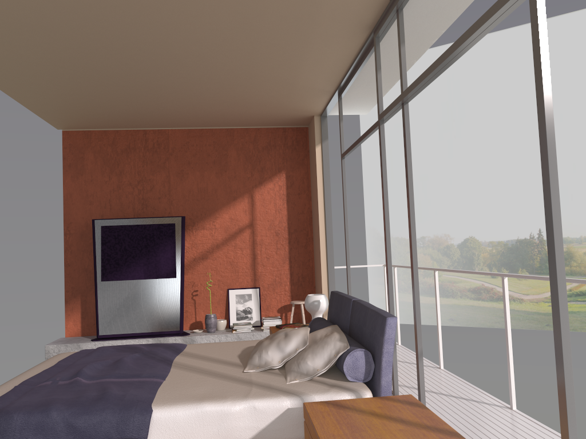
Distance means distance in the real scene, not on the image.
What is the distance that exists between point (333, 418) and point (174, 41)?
340 cm

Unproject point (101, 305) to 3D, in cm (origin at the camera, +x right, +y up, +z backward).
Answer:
(-248, -112, -658)

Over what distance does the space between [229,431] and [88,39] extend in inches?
132

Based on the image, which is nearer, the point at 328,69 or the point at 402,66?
the point at 402,66

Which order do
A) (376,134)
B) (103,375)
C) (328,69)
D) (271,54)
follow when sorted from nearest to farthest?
(103,375)
(271,54)
(328,69)
(376,134)

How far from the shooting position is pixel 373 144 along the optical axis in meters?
24.9

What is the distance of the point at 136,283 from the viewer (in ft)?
21.9

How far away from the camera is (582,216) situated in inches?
784

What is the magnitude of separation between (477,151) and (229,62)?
19.4 meters

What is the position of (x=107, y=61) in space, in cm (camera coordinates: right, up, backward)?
(-173, 147, -472)

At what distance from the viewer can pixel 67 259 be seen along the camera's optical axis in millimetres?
7016

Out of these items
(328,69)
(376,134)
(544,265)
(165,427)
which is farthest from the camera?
(376,134)

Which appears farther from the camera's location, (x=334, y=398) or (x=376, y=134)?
(x=376, y=134)

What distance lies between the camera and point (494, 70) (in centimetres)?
2187

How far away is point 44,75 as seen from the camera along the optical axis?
5021 millimetres

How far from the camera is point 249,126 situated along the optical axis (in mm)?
7405

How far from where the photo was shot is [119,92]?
18.4ft

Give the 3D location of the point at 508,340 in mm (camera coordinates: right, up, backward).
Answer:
(1610, -905, -3793)

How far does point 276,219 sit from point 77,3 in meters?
4.25

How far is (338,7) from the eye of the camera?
12.7 feet

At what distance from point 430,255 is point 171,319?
18.3 metres

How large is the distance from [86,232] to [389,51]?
4766mm
